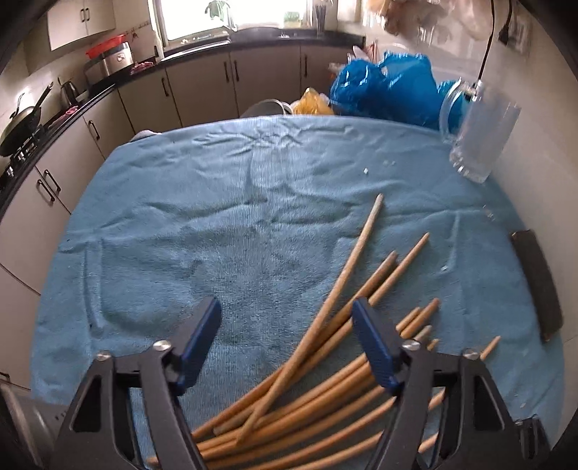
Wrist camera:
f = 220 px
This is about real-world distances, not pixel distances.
<question>How far does the spot at (x=312, y=187) sit from the spot at (x=186, y=222)?</question>
<answer>Roughly 13.0cm.</answer>
<question>How far does the spot at (x=406, y=158) sit from the spot at (x=272, y=107)?</question>
<answer>Roughly 46.6cm.</answer>
<question>How far does the spot at (x=217, y=106) sit from the spot at (x=414, y=311)?</question>
<answer>Roughly 133.2cm.</answer>
<question>Range to the spot at (x=414, y=311)?</question>
<answer>Roughly 14.5cm.</answer>
<question>Tell me if the spot at (x=406, y=158) is farther away than the spot at (x=272, y=107). Answer yes or no.</question>
<answer>No.</answer>
<question>Let me know the depth of the spot at (x=312, y=187).</question>
<answer>Roughly 22.0cm.</answer>
<question>Need depth of the spot at (x=186, y=222) from the camera.</question>
<answer>Roughly 19.7cm.</answer>
